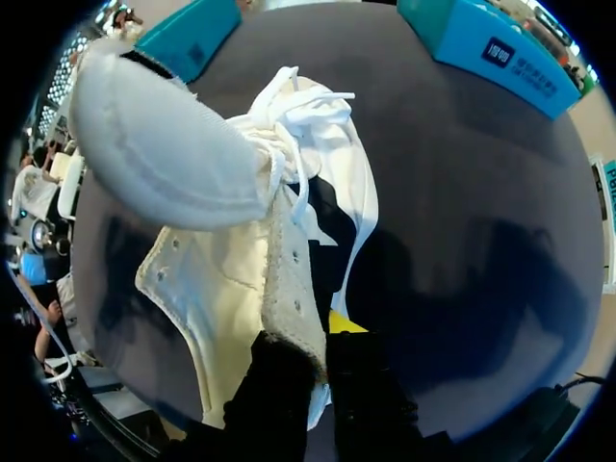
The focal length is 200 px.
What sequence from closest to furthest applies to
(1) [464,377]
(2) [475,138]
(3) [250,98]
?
(1) [464,377] → (2) [475,138] → (3) [250,98]

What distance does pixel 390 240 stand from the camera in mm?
172

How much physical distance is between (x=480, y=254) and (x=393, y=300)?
10.6 centimetres

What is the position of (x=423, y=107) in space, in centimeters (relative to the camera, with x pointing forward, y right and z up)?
(18.3, 12.2, 15.4)

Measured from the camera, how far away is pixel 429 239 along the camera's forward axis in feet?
0.550

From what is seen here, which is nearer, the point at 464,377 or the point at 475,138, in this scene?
the point at 464,377

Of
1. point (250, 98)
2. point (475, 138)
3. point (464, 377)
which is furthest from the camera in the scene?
point (250, 98)

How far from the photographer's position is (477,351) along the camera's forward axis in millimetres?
146

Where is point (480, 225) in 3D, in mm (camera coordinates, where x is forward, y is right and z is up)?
(162, 165, 11)

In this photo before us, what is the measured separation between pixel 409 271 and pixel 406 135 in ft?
0.457

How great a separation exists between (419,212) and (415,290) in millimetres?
71

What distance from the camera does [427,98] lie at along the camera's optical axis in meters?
0.184

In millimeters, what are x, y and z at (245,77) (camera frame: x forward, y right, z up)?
(216, -112, 236)

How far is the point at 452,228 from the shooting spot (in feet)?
0.545

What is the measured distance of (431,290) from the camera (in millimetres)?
162

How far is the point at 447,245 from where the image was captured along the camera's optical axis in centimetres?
16.5

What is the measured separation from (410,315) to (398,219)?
8.8cm

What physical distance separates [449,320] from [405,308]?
52 millimetres

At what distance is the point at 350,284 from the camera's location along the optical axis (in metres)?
0.172

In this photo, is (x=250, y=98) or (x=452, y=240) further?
(x=250, y=98)

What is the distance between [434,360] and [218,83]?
46.6 cm

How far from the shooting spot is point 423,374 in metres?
0.151
